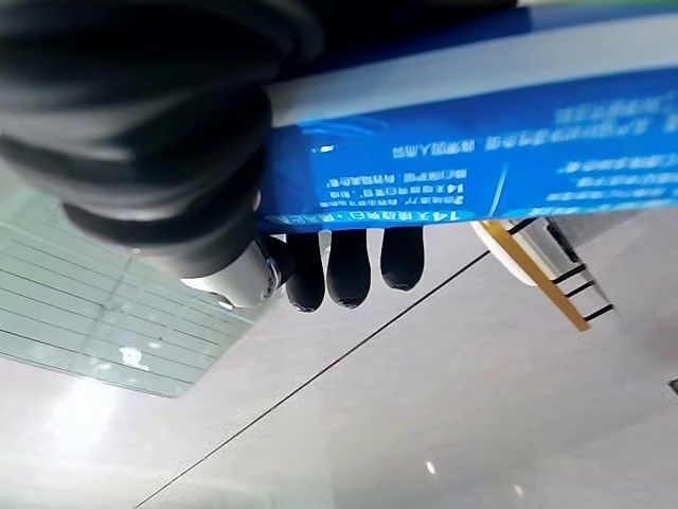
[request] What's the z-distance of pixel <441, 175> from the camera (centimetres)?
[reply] About 7.6 centimetres
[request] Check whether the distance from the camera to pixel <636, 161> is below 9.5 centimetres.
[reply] Yes
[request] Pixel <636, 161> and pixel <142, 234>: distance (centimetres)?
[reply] About 9.7 centimetres
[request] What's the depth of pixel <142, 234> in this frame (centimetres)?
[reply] About 6.2 centimetres
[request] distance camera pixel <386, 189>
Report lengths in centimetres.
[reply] About 8.1 centimetres
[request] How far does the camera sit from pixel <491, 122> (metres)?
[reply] About 0.066 metres
